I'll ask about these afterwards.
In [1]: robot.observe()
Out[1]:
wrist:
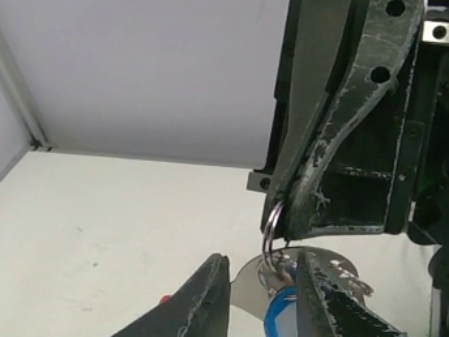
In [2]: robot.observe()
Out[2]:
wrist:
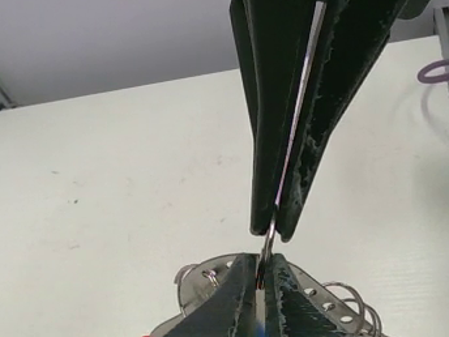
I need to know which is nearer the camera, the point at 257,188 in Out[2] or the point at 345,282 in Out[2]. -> The point at 257,188 in Out[2].
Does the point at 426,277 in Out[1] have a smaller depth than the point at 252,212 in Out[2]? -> No.
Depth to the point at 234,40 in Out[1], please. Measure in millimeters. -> 731 millimeters.
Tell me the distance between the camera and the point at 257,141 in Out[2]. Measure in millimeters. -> 129 millimeters.
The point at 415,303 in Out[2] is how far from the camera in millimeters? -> 397 millimeters.
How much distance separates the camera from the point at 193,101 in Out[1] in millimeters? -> 829 millimeters.
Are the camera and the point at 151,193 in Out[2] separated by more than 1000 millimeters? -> No.
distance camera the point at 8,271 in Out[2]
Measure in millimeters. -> 590 millimeters.
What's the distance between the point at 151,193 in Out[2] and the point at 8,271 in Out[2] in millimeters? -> 183 millimeters.
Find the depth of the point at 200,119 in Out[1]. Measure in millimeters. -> 849 millimeters.
